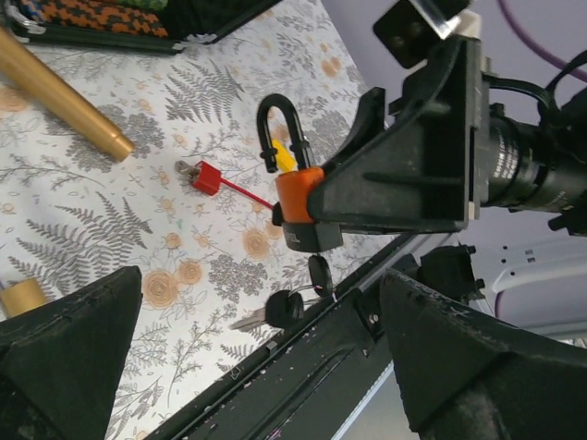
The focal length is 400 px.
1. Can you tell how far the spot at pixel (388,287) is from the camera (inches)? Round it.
About 5 inches.
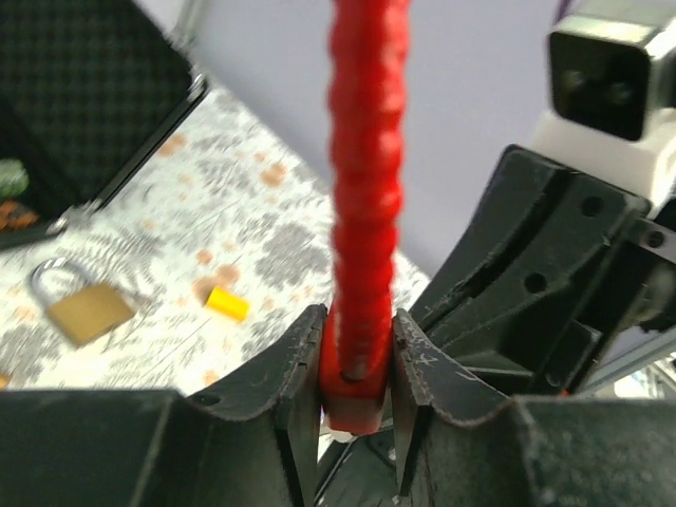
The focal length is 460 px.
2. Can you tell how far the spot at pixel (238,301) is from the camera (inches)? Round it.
About 23 inches.
